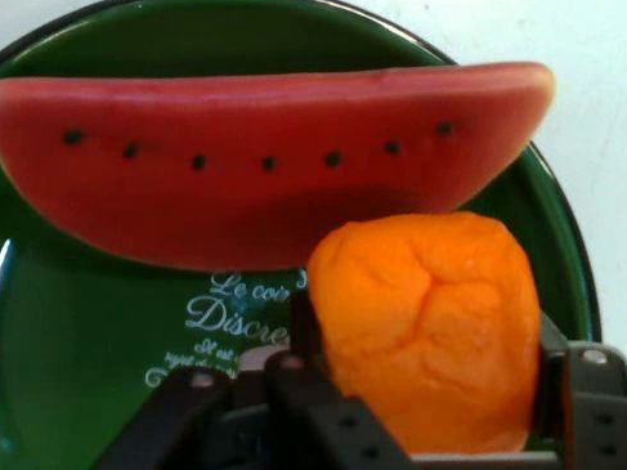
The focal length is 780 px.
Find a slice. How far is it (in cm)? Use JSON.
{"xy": [252, 165], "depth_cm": 21.3}
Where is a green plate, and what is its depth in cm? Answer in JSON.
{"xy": [9, 326], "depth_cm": 25.5}
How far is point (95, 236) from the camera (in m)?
0.23
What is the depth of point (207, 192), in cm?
21.9
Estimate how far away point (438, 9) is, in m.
0.30
